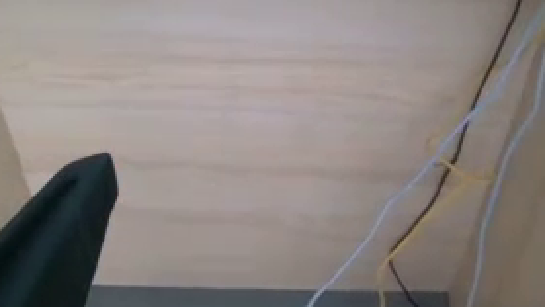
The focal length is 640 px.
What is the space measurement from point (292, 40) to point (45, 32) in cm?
30.4

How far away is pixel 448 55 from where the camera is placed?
2.691 ft

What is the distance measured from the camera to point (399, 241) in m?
1.059

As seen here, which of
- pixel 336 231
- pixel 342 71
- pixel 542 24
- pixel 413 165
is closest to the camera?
pixel 542 24

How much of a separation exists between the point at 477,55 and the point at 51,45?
0.540m

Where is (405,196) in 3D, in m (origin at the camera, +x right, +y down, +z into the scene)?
(0.210, 0.070, 0.989)

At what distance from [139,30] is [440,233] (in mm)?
568

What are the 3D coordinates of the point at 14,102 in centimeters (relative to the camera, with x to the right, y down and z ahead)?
(-34.6, -6.5, 90.0)

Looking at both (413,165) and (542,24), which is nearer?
(542,24)

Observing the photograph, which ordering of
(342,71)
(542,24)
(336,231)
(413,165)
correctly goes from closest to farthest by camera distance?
(542,24), (342,71), (413,165), (336,231)

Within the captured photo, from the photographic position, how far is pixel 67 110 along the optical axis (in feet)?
2.966

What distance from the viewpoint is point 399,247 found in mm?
1065

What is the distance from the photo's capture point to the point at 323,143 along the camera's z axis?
0.927 metres

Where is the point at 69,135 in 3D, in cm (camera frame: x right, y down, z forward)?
(-28.6, -2.1, 93.7)

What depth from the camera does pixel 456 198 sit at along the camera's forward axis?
98.1 centimetres

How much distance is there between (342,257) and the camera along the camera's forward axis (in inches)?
43.09

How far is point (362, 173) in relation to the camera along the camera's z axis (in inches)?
37.88

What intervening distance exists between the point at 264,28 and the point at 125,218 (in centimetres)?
41.5

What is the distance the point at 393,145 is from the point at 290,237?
0.256 m

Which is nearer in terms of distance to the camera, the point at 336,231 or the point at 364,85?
the point at 364,85

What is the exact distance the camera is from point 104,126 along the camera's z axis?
0.920 m

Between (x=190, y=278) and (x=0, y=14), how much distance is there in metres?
0.551

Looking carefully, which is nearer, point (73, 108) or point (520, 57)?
point (520, 57)
